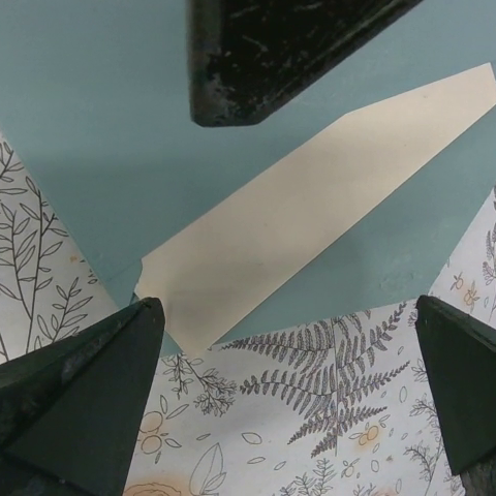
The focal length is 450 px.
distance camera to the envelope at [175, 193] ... 15.6 cm.
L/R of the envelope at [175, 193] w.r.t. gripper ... Left.
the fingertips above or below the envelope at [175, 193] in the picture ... Below.
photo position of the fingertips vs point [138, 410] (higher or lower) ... Higher.
